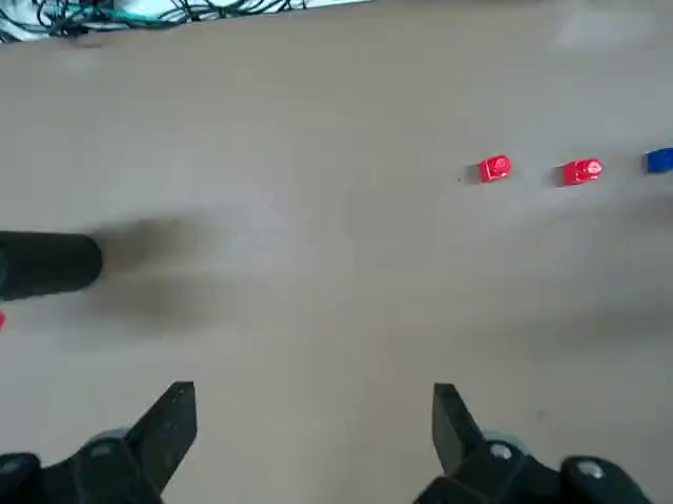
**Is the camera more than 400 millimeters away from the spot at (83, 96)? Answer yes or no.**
Yes.

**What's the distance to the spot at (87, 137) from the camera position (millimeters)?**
About 665 millimeters.

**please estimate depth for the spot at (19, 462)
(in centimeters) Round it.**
About 9 centimeters.

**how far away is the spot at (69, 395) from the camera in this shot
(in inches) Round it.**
About 27 inches.

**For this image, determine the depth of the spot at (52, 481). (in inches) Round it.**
About 4 inches.

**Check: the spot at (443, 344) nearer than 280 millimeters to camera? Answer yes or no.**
No.

